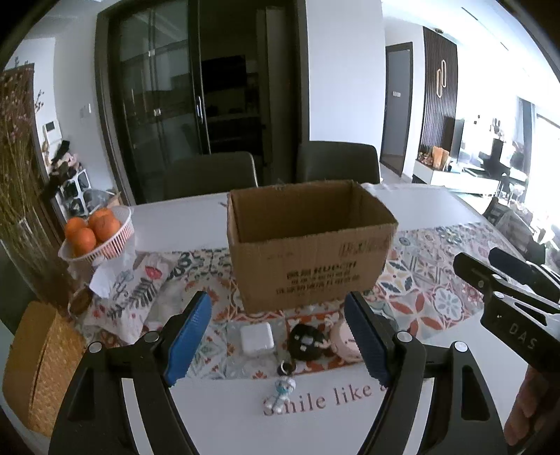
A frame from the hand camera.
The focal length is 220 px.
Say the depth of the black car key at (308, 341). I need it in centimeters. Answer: approx. 26.9cm
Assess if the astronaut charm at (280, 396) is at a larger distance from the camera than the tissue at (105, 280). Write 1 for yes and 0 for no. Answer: 0
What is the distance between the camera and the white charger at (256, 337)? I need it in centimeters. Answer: approx. 27.5cm
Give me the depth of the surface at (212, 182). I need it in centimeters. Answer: approx. 73.0cm
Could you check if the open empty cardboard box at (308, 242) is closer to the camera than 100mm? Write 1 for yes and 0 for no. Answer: 0
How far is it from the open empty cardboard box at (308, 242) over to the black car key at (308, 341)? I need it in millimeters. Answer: approx. 138mm
